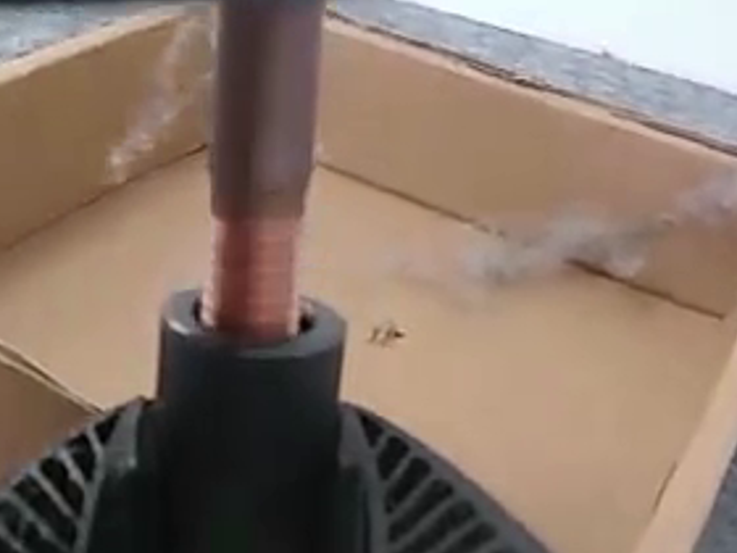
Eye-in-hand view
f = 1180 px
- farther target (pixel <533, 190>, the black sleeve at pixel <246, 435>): pixel <533, 190>
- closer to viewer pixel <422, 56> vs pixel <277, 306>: pixel <277, 306>
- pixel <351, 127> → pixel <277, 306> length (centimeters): 22
